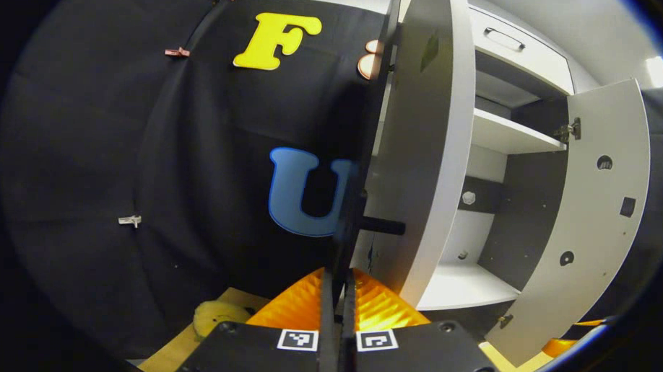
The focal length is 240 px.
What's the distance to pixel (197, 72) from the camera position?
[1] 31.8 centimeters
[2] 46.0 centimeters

[2] 46.0 centimeters

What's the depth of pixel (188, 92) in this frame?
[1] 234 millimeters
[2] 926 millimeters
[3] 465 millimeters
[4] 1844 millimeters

[3] 465 millimeters

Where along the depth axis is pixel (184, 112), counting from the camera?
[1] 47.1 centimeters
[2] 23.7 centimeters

[1] 47.1 centimeters

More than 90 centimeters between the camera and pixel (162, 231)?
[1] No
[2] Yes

[1] No

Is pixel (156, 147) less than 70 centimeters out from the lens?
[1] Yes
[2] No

[1] Yes

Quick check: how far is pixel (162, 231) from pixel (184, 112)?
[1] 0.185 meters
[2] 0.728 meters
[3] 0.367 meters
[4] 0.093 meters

[3] 0.367 meters

